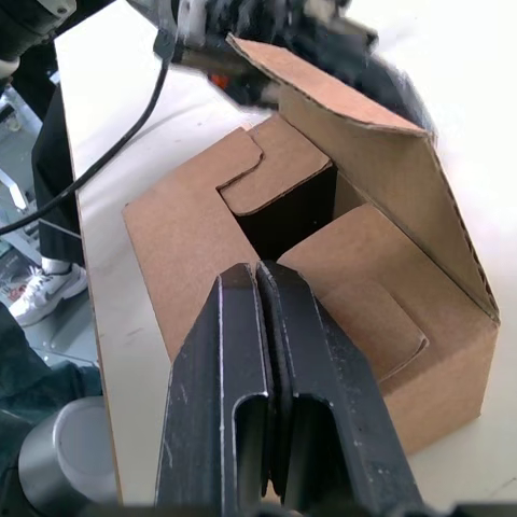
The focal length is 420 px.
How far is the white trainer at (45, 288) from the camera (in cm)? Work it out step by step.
Physical size ≈ 12.4 cm
Endpoints: (34, 272), (57, 305)
Apparent size = √((57 − 34)² + (305 − 272)²) = 40 px
Depth = focal length × physical size / apparent size = 420 × 12.4 / 40 = 130.2 cm
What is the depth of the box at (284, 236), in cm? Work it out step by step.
Physical size ≈ 11.3 cm
Endpoints: (173, 172), (491, 355)
Apparent size = √((491 − 173)² + (355 − 172)²) = 367 px
Depth = focal length × physical size / apparent size = 420 × 11.3 / 367 = 12.9 cm
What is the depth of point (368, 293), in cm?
9.5
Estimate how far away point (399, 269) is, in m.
0.098
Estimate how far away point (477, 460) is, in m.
0.120
